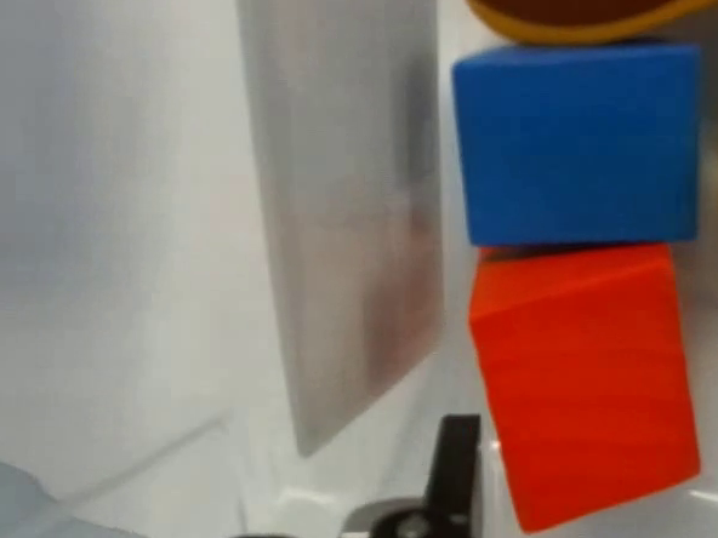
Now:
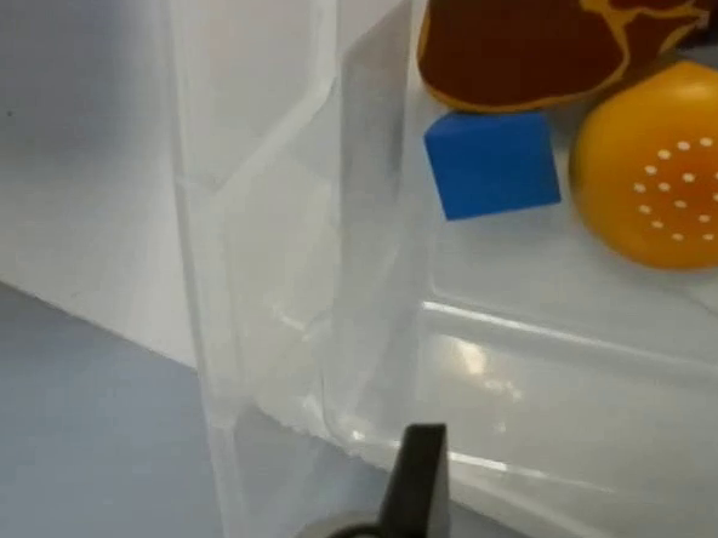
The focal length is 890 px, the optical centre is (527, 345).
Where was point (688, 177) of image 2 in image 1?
out of view
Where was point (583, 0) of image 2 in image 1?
out of view
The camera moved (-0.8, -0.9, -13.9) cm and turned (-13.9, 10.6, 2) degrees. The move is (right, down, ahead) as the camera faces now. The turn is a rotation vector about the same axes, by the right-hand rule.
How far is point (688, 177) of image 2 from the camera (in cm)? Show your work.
Same point in image 1: out of view, so can't triangulate
Estimated depth ≈ 26.1 cm
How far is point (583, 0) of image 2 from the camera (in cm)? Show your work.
Same point in image 1: out of view, so can't triangulate
Estimated depth ≈ 23.4 cm
